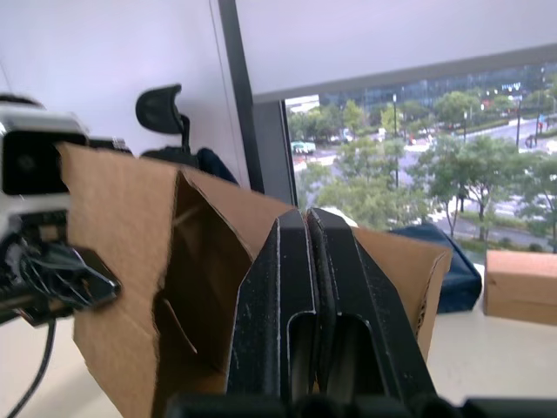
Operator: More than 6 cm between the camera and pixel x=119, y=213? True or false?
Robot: true
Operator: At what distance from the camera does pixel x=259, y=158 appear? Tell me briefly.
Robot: Depth: 94.1 cm.
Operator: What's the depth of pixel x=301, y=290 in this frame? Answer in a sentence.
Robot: Pixel x=301, y=290 sits about 6.5 cm away.
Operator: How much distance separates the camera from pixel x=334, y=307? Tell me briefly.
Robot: Maybe 6.3 cm.
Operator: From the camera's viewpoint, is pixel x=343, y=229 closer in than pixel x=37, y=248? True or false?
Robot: true
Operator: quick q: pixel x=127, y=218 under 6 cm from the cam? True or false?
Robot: false
